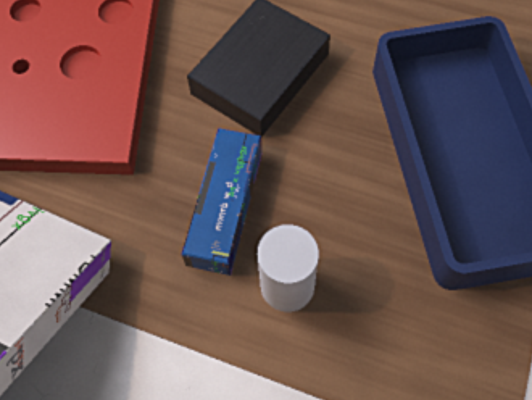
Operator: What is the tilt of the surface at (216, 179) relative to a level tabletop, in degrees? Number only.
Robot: 0
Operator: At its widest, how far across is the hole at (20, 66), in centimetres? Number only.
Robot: 1.1
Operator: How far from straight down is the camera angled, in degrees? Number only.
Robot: 24
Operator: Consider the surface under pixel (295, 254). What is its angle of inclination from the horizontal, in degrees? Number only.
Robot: 0
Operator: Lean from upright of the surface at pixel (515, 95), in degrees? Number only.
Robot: 1
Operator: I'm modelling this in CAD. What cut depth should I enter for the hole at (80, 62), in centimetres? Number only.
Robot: 0.6
